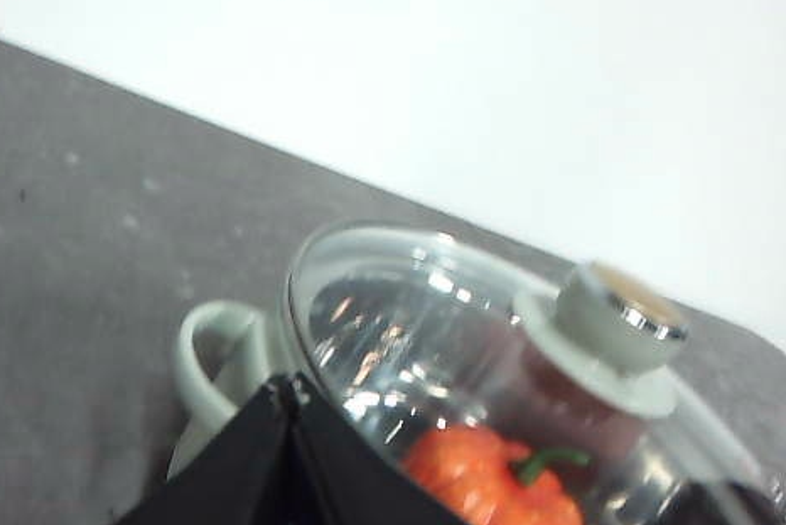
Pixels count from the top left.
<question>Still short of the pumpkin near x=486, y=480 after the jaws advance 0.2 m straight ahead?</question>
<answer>no</answer>
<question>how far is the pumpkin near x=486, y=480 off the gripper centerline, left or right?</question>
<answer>From here, 81 mm right.</answer>
